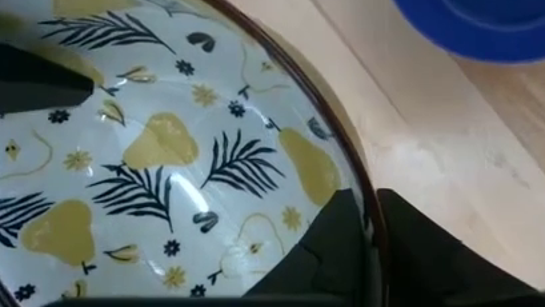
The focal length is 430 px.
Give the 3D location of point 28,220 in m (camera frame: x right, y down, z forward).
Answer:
(-0.077, 0.021, 0.148)

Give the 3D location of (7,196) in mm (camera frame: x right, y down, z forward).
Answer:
(-83, 13, 147)

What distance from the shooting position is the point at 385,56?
0.846 feet

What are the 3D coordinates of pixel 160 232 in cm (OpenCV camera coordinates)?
(-3.5, 2.5, 14.2)

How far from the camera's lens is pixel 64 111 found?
138mm

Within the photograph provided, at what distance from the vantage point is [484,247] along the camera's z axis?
0.817 ft

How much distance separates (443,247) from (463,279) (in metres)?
0.011

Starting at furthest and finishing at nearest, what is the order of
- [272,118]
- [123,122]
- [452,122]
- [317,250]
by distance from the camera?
[452,122] > [123,122] > [272,118] > [317,250]

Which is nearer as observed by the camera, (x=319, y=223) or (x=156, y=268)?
(x=319, y=223)

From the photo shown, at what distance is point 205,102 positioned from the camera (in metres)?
0.127

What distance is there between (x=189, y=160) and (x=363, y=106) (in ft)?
0.537

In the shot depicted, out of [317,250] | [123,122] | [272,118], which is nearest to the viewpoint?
[317,250]

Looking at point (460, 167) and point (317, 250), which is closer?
point (317, 250)

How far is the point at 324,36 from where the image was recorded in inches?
10.90

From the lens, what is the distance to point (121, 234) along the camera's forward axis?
0.145 meters

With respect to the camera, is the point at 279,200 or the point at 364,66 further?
the point at 364,66

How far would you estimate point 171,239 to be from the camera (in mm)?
141

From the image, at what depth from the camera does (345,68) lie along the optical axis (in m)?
0.274

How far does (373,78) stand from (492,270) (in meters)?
0.215

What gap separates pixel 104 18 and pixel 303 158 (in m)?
0.066

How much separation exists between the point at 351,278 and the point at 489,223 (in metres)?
0.218

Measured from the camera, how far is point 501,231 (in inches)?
9.51

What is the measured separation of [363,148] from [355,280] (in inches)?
8.73
